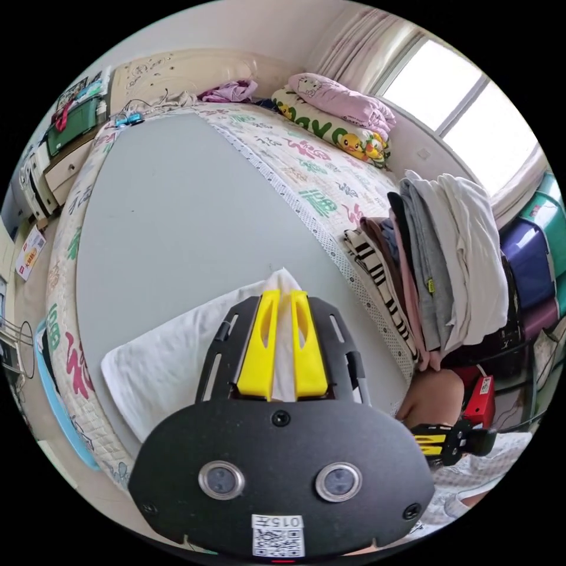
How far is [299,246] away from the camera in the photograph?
0.293 metres

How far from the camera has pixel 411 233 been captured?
270 millimetres

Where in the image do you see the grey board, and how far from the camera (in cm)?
(176,206), 24.0 cm

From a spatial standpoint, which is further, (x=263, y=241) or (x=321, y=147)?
(x=321, y=147)

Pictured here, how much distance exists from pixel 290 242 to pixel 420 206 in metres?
0.273

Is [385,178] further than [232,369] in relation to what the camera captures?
Yes

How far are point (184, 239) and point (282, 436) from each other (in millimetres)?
268

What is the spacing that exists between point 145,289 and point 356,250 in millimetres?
402

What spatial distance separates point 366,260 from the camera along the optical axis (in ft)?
1.120

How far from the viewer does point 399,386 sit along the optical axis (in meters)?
0.243

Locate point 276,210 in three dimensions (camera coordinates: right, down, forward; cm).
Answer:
(-1.6, -15.7, 31.5)

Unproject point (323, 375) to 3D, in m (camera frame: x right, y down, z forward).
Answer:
(0.017, 0.038, 0.064)

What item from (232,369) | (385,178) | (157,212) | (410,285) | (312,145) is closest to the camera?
(232,369)

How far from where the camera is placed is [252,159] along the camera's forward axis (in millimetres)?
384

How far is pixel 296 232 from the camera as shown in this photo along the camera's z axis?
1.006 feet

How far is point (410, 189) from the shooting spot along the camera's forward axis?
238 mm

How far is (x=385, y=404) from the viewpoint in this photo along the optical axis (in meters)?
0.220

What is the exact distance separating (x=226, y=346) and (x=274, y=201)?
328 millimetres

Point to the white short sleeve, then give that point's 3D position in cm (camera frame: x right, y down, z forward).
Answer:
(176, 359), at (-12.5, 8.3, 15.7)
